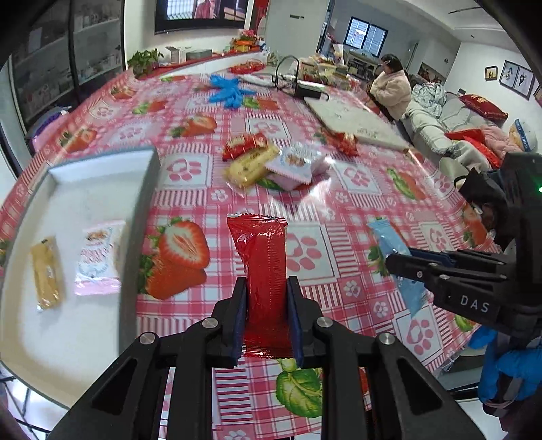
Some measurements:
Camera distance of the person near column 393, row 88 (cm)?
~124.8 cm.
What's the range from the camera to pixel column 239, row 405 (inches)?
~4.5 in.
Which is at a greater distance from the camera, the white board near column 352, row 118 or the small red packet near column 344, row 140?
The white board.
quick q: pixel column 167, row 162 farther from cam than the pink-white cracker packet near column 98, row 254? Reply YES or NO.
YES.
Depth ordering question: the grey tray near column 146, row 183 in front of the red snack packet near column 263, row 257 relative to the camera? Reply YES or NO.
NO.
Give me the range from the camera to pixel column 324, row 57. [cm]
~123.9 cm.
